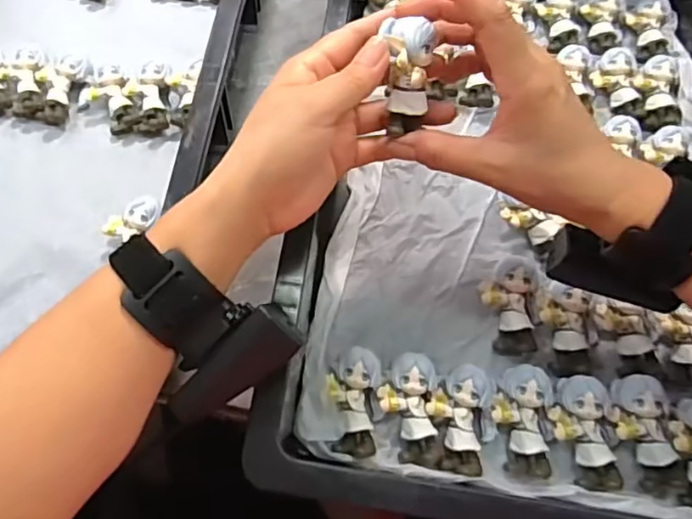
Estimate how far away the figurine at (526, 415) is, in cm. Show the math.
Endpoints: (524, 364), (522, 478)
Real size ≈ 6.9 cm
Apparent size = √((524 − 522)² + (478 − 364)²) = 114 px
Focal length ≈ 590 px
Depth = focal length × real size ÷ apparent size = 590 × 6.9 ÷ 114 = 35.7 cm
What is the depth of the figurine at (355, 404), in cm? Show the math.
Endpoints: (357, 346), (348, 457)
Real size ≈ 6.8 cm
Apparent size = √((357 − 348)² + (457 − 346)²) = 111 px
Depth = focal length × real size ÷ apparent size = 590 × 6.8 ÷ 111 = 36.1 cm
